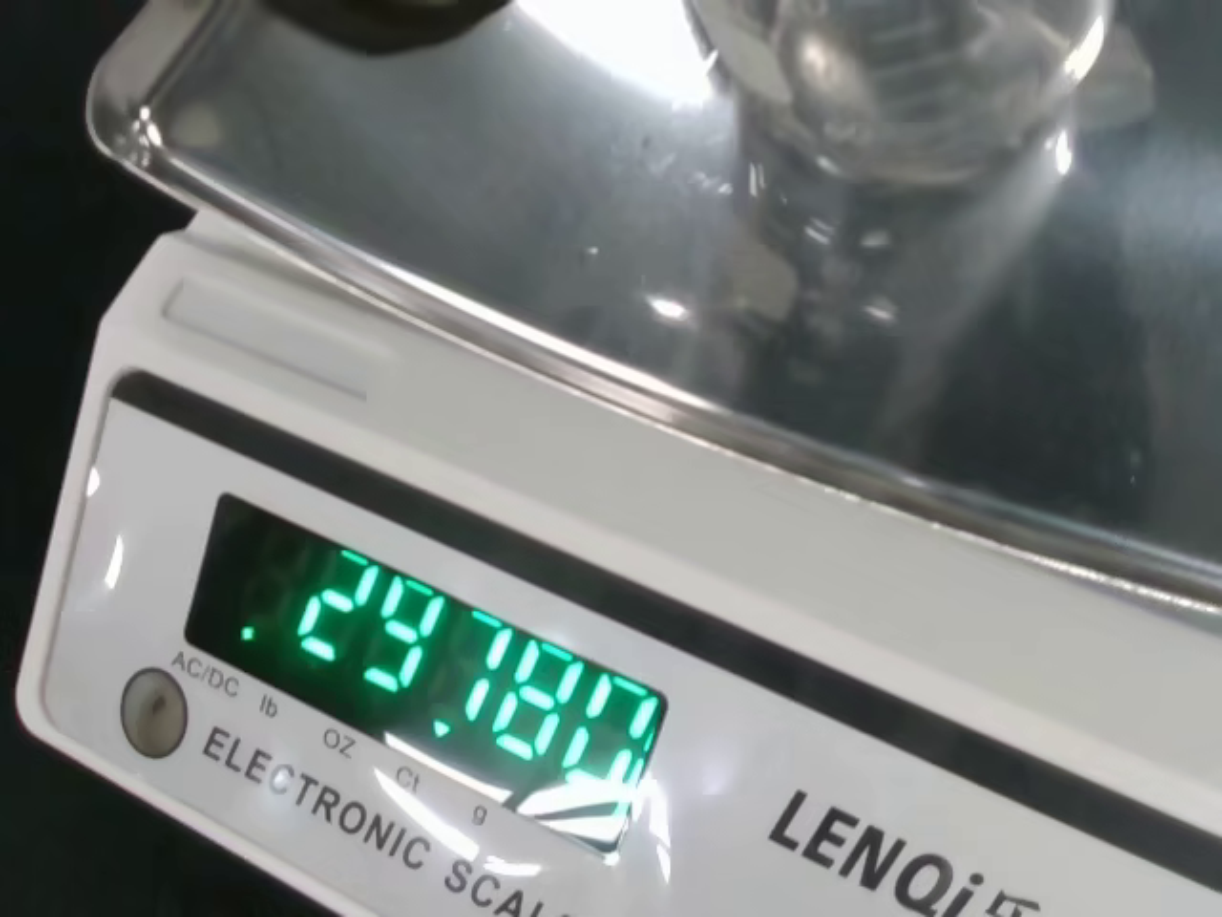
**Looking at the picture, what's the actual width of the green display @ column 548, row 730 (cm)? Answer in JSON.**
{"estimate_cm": 2.5}

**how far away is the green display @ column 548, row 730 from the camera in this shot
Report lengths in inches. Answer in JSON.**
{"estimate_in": 6.4}

